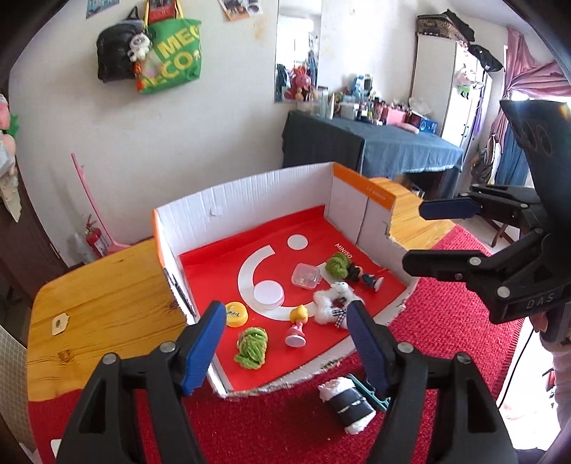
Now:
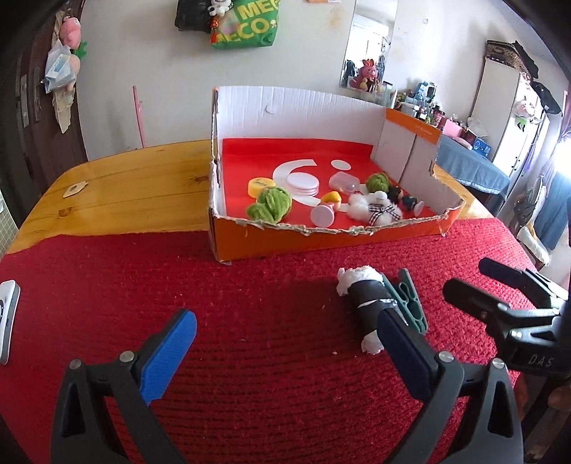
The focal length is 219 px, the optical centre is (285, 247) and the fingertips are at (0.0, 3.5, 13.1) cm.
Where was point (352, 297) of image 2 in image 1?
[332, 406]
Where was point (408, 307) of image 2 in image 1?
[374, 395]
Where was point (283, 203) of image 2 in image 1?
[262, 348]
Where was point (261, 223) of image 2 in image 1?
[256, 392]
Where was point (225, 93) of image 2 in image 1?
[165, 213]
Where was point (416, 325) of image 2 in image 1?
[381, 405]
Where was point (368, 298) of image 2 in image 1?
[344, 405]
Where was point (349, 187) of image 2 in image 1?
[311, 280]
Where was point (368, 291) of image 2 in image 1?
[343, 401]
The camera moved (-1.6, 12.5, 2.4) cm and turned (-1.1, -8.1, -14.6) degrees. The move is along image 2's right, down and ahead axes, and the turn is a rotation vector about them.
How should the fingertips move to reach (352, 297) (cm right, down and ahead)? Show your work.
In image 1: (332, 406)
Lens distortion: too large to triangulate
Depth by eye ≈ 14.0 cm
Right of the camera ≈ 4.5 cm
Down from the camera ≈ 3.3 cm
Offset = (right, down, depth) − fingertips = (4.5, 3.3, 14.0) − (0.0, 3.5, 13.1) = (4.5, -0.2, 0.9) cm
Would the fingertips close on that exact spot? maybe
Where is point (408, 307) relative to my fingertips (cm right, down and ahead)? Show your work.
In image 1: (374, 395)
Lens distortion: too large to triangulate
Depth by eye ≈ 14.5 cm
Right of the camera ≈ 9.4 cm
Down from the camera ≈ 4.6 cm
Offset = (right, down, depth) − fingertips = (9.4, 4.6, 14.5) − (0.0, 3.5, 13.1) = (9.4, 1.1, 1.4) cm
Would the fingertips close on that exact spot? no
